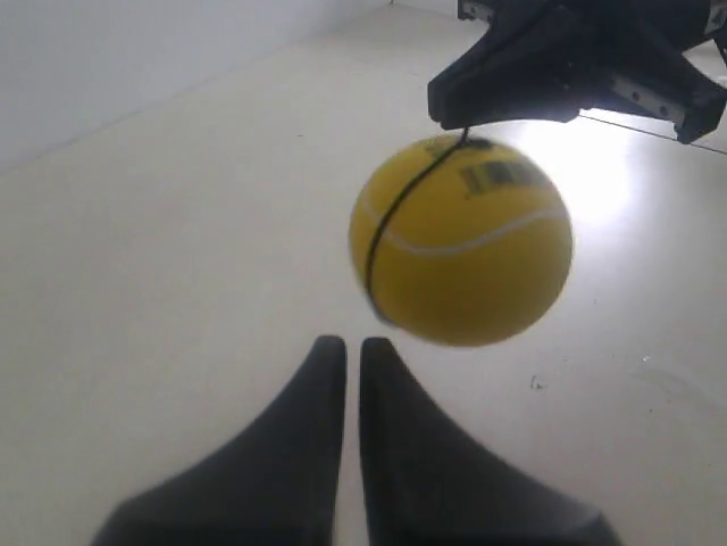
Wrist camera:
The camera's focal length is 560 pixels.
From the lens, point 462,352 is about 38 cm away.
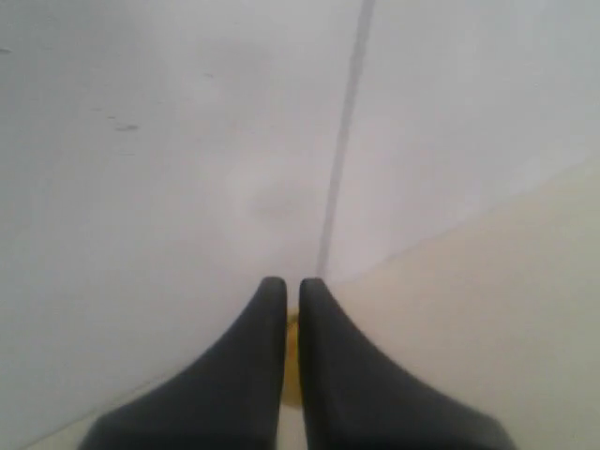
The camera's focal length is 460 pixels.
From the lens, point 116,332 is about 54 cm away.
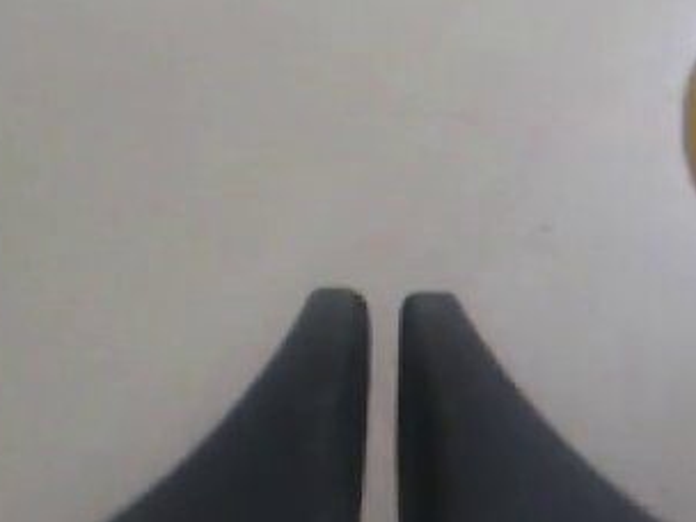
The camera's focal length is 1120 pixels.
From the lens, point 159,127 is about 48 cm away.
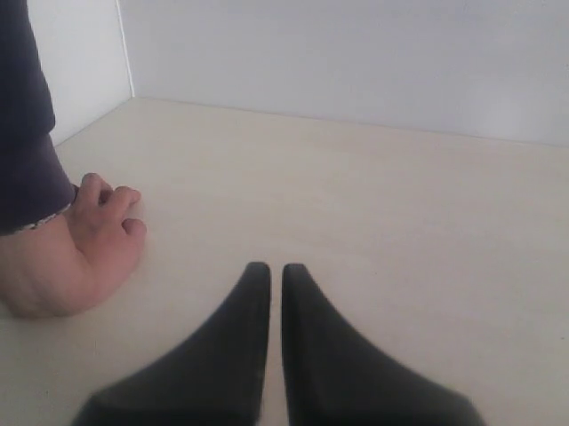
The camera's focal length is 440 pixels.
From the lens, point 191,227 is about 45 cm away.
